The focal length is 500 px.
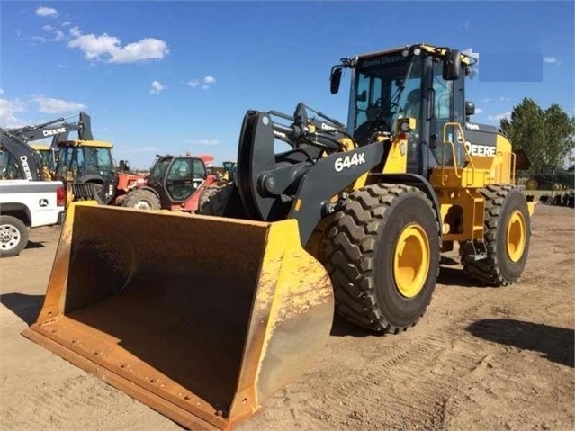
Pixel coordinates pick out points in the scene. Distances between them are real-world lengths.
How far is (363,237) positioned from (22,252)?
325 inches

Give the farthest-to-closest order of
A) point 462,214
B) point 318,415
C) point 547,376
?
1. point 462,214
2. point 547,376
3. point 318,415

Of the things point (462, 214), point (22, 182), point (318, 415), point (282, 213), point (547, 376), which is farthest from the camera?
point (22, 182)

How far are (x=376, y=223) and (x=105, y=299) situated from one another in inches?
103

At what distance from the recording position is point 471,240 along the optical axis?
598cm

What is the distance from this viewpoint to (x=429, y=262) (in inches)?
184

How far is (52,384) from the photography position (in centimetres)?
347

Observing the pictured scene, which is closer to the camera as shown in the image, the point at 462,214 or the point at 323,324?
the point at 323,324

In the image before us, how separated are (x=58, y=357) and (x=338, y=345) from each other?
7.27 ft

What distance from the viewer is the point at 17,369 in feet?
12.3

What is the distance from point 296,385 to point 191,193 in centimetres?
1114

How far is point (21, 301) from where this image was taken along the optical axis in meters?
5.73

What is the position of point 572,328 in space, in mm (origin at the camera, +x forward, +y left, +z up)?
(4707, -2676, -1064)

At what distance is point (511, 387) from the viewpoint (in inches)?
135

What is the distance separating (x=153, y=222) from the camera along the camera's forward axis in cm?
419

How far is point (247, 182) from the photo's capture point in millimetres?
4164

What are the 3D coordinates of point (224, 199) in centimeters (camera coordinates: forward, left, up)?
(504, 63, 16)

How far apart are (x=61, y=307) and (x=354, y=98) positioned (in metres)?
4.04

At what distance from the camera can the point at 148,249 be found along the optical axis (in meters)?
4.45

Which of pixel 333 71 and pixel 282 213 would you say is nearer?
pixel 282 213

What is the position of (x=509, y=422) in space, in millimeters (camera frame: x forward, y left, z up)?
(2957, -1310, -1220)

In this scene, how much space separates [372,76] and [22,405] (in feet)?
16.2

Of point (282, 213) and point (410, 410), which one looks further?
point (282, 213)
